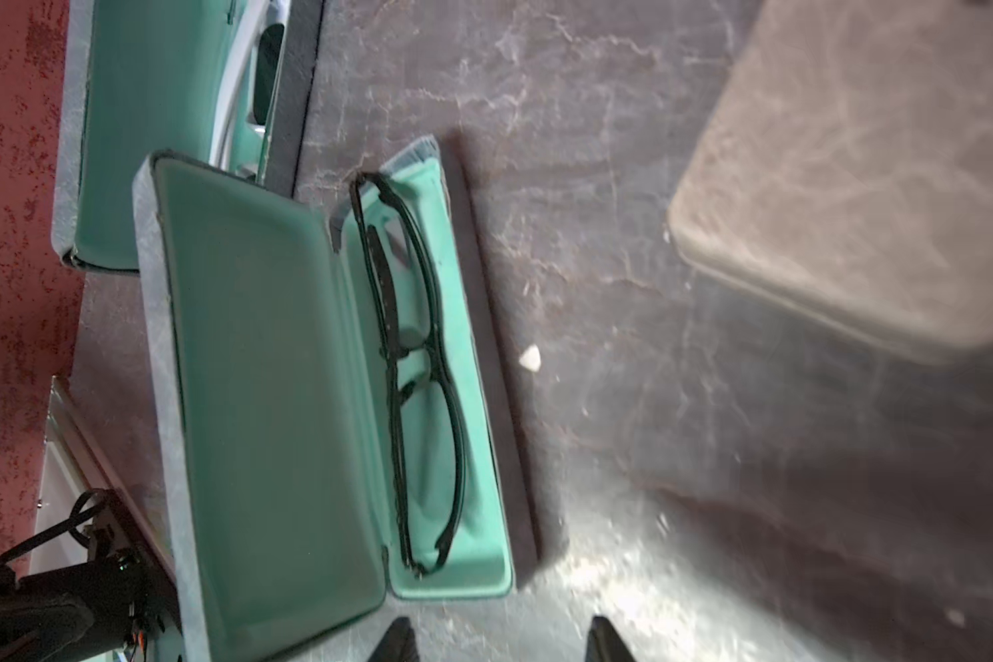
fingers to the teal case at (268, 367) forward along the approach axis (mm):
89
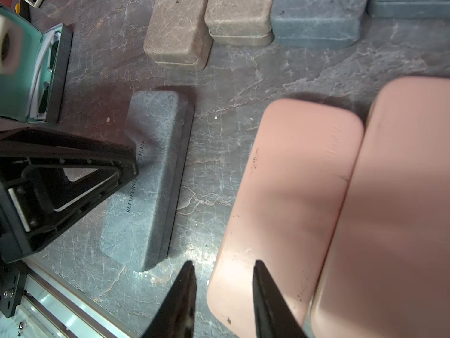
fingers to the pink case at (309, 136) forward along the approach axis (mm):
70
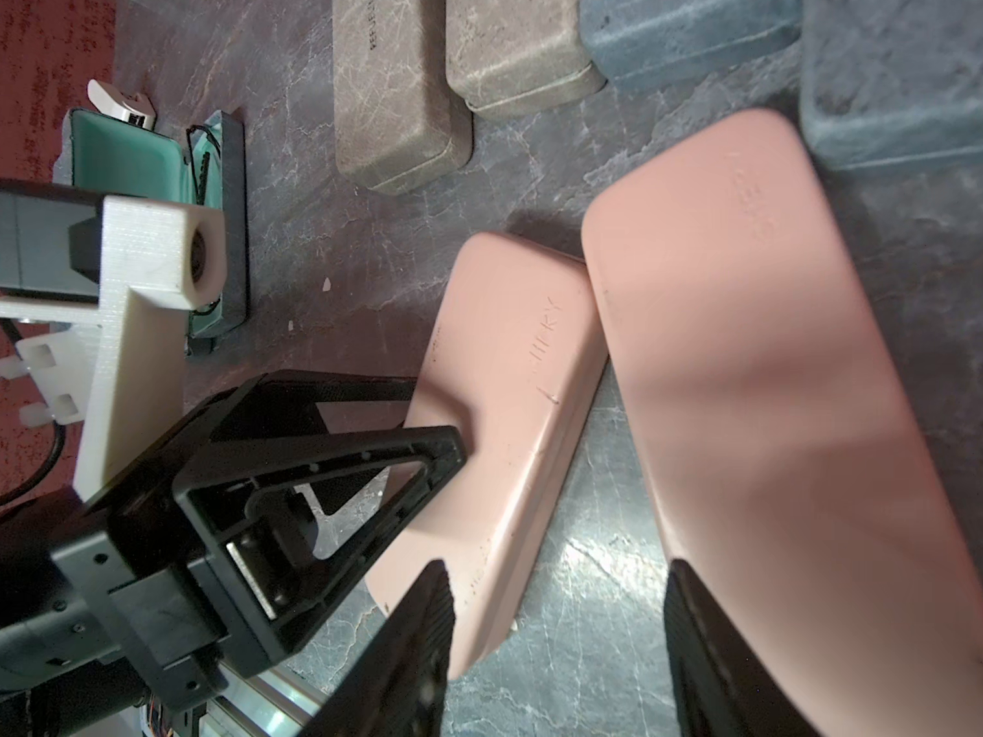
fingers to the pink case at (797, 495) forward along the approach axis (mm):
19
